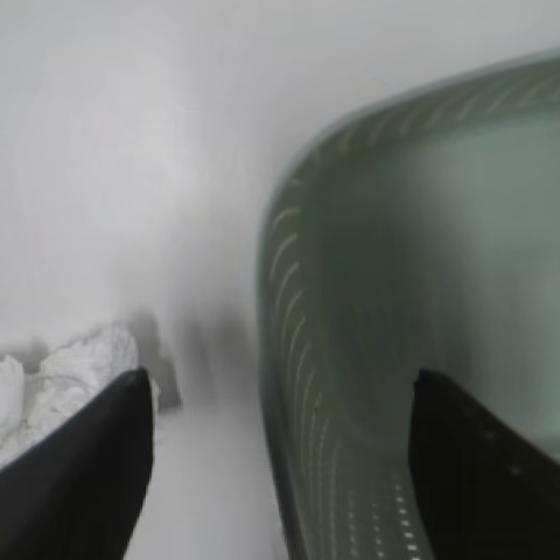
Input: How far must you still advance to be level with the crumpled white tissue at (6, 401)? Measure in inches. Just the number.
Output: 2.5
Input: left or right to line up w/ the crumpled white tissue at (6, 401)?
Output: left
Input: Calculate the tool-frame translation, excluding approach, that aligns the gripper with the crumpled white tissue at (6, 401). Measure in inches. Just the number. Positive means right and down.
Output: (-3.6, 1.5)
